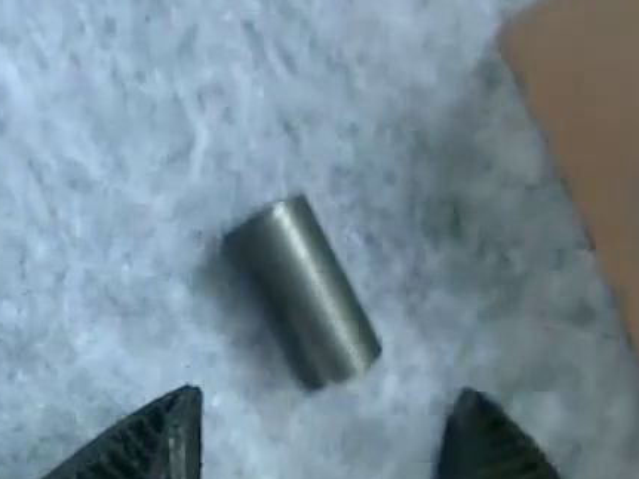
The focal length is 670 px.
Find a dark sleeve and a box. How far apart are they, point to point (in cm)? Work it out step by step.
Dark sleeve: at (303, 292), depth ≈ 12.0 cm
Box: at (627, 125), depth ≈ 10.8 cm
Offset across the image ≈ 5.8 cm
Depth offset = 12.0 - 10.8 = 1.2 cm
Distance = √(offset across the image² + depth offset²) = √(5.8² + 1.2²) = 5.9 cm
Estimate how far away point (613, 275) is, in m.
0.135
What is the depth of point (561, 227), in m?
0.138
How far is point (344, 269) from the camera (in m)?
0.136
